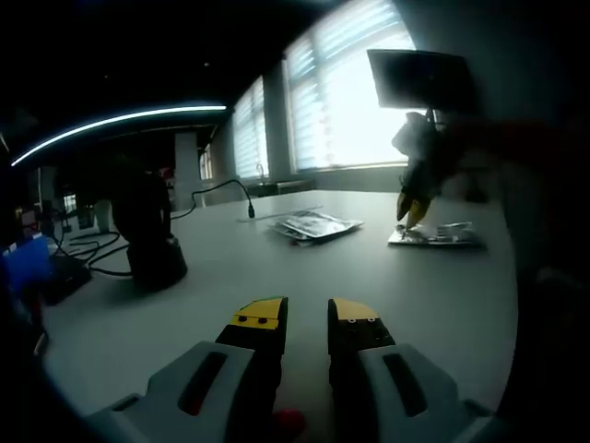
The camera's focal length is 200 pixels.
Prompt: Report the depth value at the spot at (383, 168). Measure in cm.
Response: 143.7 centimetres

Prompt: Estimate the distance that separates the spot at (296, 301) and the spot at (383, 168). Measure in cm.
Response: 149.8 centimetres

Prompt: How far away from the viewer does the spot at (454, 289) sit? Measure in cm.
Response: 14.2 centimetres

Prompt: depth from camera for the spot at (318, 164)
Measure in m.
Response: 2.072 metres

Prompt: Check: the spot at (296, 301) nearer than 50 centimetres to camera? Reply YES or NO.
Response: YES

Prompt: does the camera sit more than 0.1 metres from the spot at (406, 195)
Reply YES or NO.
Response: YES

